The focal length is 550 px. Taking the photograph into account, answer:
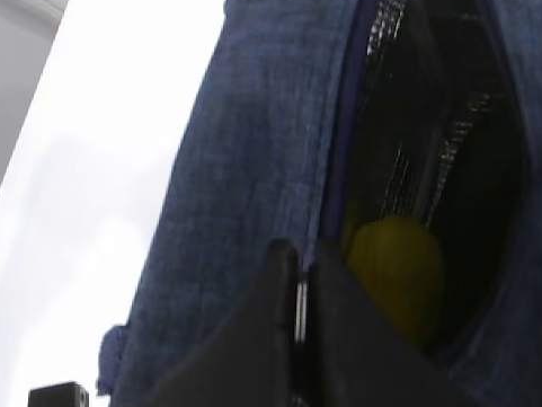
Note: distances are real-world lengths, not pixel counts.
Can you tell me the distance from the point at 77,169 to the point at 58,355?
7.75 inches

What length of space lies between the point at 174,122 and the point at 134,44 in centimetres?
13.6

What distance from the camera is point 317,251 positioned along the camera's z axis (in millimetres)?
111

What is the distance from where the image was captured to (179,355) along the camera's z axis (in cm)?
14.7

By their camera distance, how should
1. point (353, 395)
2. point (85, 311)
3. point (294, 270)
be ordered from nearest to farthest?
point (353, 395) < point (294, 270) < point (85, 311)

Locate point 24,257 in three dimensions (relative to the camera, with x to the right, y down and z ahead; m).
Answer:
(-0.289, 0.062, 0.682)

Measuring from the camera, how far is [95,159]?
616 millimetres

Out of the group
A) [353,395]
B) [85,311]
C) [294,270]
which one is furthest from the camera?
[85,311]

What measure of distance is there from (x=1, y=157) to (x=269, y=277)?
84.5 centimetres

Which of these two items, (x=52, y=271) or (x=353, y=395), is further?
(x=52, y=271)

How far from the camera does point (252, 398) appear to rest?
0.221 feet

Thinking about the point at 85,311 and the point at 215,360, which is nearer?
the point at 215,360

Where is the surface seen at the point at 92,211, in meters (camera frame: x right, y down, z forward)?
(-0.186, 0.007, 0.596)

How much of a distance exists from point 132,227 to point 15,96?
1.391 feet

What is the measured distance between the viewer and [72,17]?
0.737 metres

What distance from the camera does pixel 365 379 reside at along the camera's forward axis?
0.232 feet

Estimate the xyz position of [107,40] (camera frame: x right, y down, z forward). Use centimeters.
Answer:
(-19.1, -19.2, 65.2)

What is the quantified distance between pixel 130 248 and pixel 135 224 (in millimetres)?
23

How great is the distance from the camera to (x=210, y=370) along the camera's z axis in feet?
0.244

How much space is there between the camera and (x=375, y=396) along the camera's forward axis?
67 millimetres

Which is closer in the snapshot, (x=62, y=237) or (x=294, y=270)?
(x=294, y=270)

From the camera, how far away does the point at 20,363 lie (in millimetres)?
631

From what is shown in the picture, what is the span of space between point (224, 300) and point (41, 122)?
2.172 feet
